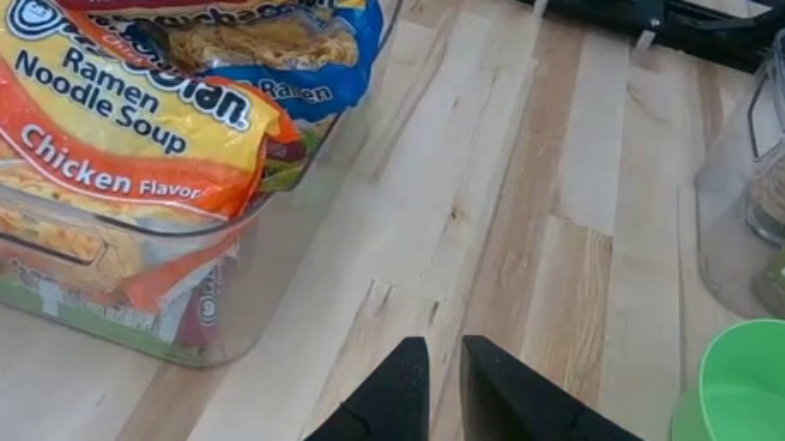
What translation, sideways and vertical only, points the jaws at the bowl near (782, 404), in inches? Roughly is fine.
Right: 8 inches and down: 5 inches.
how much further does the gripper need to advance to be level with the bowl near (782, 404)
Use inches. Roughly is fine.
6 inches.
